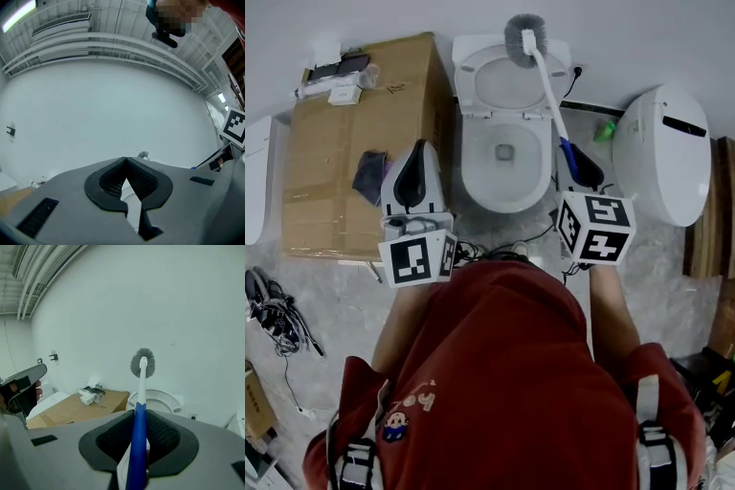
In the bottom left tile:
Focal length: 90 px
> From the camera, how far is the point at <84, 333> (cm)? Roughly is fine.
91
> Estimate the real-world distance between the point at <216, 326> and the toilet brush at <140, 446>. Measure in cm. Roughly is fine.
70
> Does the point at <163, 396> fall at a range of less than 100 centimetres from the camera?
Yes.
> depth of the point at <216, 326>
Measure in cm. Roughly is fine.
34
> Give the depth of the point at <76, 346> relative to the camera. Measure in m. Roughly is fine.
1.02
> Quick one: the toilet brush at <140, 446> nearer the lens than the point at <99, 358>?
Yes.
